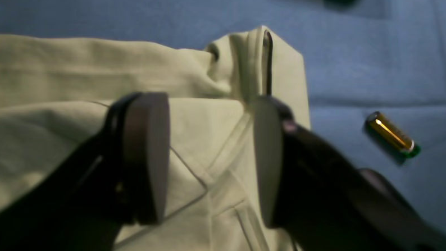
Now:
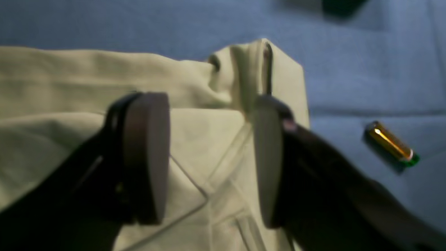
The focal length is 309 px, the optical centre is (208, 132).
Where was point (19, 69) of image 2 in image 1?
[14, 57]
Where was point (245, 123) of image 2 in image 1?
[245, 113]
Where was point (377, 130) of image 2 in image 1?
[378, 121]
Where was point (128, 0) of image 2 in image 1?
out of view
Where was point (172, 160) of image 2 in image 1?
[172, 152]
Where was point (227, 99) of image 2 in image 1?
[226, 88]
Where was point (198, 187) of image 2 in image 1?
[198, 178]
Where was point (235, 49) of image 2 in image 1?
[234, 37]
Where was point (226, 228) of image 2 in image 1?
[225, 219]
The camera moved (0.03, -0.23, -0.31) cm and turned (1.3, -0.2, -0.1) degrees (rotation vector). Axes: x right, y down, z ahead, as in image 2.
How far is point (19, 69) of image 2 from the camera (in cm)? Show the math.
Same point in image 1: (14, 57)
Lens distortion: small
Without the rotation = (14, 57) rotated by (-1.3, 0.2, 0.1) degrees = (17, 64)
Shift in y = 64 - 69 = -5 px, too small to triangulate
Depth by eye: about 20.0 cm
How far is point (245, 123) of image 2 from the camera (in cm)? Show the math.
Same point in image 1: (245, 113)
Lens distortion: small
Without the rotation = (245, 113) rotated by (-1.3, 0.2, 0.1) degrees = (246, 120)
Shift in y = 120 - 123 = -3 px, too small to triangulate
Depth by eye: about 22.5 cm
